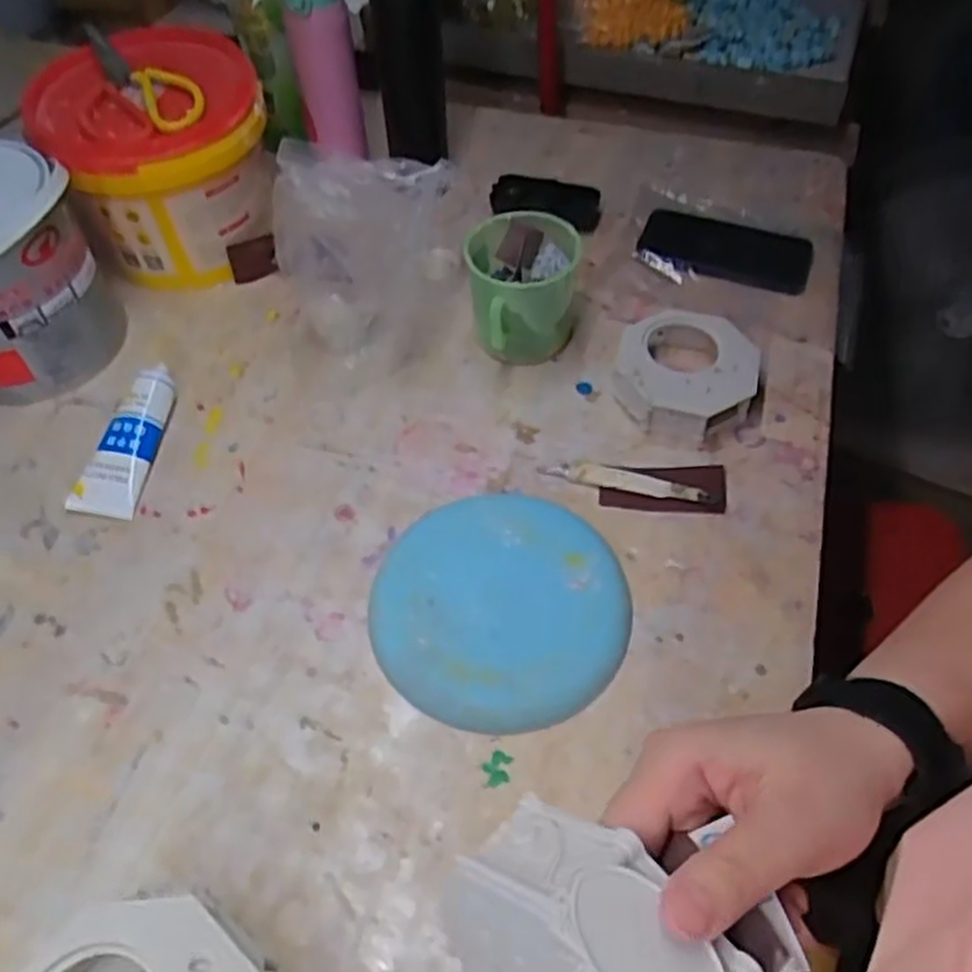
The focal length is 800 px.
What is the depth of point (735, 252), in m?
0.809
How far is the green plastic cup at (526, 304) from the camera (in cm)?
71.4
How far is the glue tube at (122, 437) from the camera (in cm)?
67.0
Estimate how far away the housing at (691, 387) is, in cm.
69.0
